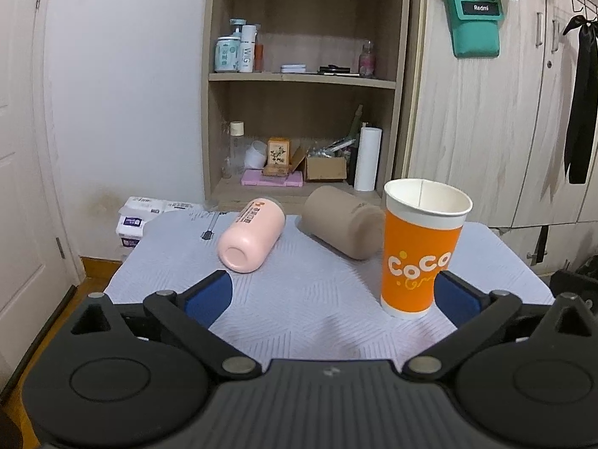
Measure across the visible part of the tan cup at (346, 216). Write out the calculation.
True size ≈ 7.2 cm
Edge pixels: (332, 246), (356, 196)
Size in pixels = sqrt((356 - 332)^2 + (246 - 196)^2) = 55 px
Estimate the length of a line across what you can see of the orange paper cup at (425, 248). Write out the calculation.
True size ≈ 7.0 cm
Edge pixels: (383, 247), (455, 249)
Size in pixels = sqrt((455 - 383)^2 + (249 - 247)^2) = 72 px
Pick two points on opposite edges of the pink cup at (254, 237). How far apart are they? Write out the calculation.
True size ≈ 5.7 cm
Edge pixels: (234, 220), (270, 251)
Size in pixels = sqrt((270 - 234)^2 + (251 - 220)^2) = 48 px
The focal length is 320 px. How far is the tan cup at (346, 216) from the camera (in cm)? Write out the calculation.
Depth = focal length * true size / size in pixels = 320 * 7.2 / 55 = 41.9 cm
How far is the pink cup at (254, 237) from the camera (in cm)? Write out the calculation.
Depth = focal length * true size / size in pixels = 320 * 5.7 / 48 = 38.0 cm
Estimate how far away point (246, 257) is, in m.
0.349
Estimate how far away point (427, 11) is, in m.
0.603
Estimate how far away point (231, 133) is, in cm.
86.7
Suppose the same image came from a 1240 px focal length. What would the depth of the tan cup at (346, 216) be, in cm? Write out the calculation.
Depth = focal length * true size / size in pixels = 1240 * 7.2 / 55 = 162.3 cm
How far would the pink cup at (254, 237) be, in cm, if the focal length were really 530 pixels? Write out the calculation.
Depth = focal length * true size / size in pixels = 530 * 5.7 / 48 = 62.9 cm
